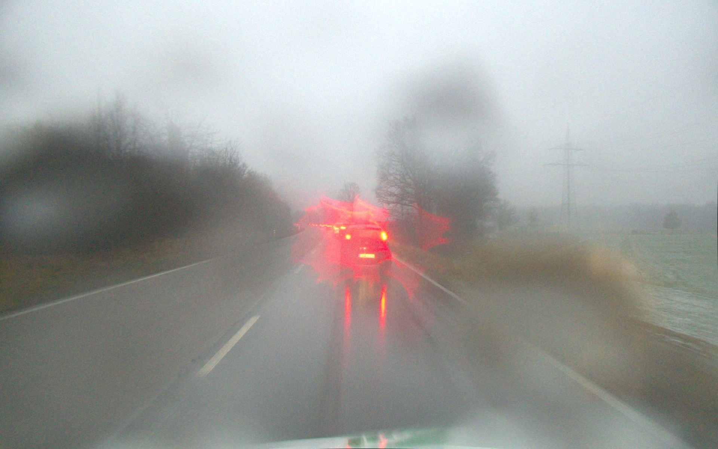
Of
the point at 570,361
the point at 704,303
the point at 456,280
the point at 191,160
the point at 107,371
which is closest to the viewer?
the point at 107,371

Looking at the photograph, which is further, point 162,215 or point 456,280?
point 162,215

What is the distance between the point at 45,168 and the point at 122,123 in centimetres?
1122

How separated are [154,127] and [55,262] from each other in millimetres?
15190

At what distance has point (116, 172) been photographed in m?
27.7

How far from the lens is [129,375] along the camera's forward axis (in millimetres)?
6096

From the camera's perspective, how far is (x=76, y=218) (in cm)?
2204

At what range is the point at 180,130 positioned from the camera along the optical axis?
52.2 meters

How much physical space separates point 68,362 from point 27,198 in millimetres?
14810

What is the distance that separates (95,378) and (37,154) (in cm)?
1786

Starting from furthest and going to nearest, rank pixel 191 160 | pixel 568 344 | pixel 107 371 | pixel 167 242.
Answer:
pixel 191 160 → pixel 167 242 → pixel 568 344 → pixel 107 371

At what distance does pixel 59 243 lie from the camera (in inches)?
826

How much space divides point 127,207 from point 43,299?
16967 mm

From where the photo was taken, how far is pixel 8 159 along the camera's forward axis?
64.3ft

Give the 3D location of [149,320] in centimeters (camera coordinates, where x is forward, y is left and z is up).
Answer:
(925, 331, -146)

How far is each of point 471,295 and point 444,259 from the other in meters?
9.73

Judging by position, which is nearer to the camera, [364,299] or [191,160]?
[364,299]

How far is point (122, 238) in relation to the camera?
26730mm

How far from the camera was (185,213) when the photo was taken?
37202 millimetres

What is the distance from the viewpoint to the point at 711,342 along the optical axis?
2064 cm

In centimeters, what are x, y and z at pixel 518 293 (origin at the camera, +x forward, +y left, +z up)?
(1395, -354, -160)

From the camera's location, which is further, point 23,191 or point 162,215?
point 162,215

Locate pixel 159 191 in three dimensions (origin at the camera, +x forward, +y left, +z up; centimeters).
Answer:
(3522, 1199, 165)
